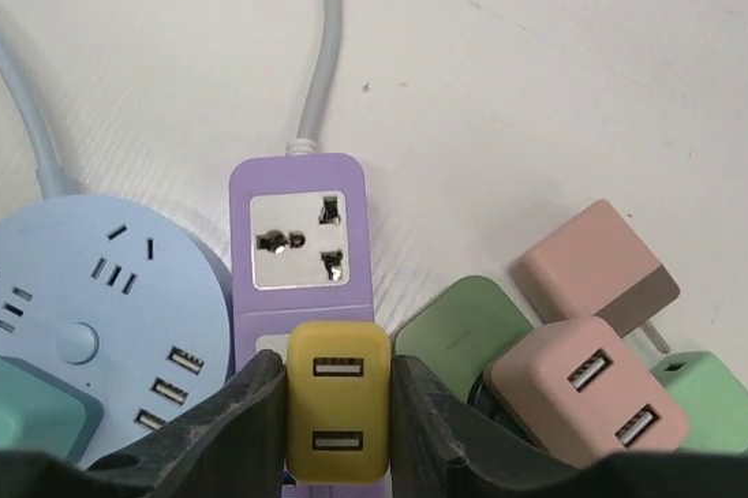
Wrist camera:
Decreasing the gripper's distance from the brown USB plug near [591, 268] requires a lateral move to the right.
The move from the yellow plug near [337, 359] to the round blue socket hub near [85, 285] in camera left/right, up/down and forward/back is 90 mm left, 20 mm up and 57 mm forward.
Sliding the brown USB plug near [591, 268] over to the yellow plug near [337, 359] would move it in the image in this vertical direction: down.
